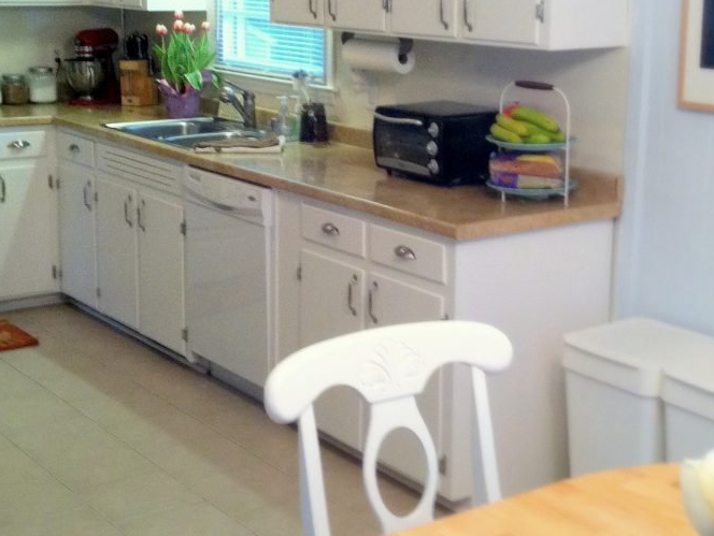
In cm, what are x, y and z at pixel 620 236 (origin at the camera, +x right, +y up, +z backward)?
(80, 9, -372)

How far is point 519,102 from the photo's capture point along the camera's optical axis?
13.2 feet

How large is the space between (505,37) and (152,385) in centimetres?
210

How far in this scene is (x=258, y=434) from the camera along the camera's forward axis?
4.34 metres

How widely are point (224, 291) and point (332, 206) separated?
2.65 feet

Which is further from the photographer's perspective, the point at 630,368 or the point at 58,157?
the point at 58,157

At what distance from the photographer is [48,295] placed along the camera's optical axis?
593 centimetres

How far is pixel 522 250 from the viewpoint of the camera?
11.6 feet

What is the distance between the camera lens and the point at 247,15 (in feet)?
18.0

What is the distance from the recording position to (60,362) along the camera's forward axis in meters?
5.11

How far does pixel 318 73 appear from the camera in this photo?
16.4 feet

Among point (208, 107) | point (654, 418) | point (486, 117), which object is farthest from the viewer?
point (208, 107)

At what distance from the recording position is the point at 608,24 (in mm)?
3570

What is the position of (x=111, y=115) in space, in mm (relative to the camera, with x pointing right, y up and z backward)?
(-1115, 694, -5651)

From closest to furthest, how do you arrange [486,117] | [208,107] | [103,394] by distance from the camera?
[486,117]
[103,394]
[208,107]

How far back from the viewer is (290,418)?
1989 mm

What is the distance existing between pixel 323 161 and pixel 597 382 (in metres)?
1.47

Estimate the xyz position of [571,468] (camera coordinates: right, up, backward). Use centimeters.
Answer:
(62, -58, -357)

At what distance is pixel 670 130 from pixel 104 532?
6.56ft

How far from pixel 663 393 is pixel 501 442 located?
0.56m

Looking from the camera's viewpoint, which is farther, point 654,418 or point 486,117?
point 486,117

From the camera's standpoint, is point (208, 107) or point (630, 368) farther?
point (208, 107)

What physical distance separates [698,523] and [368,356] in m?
0.79
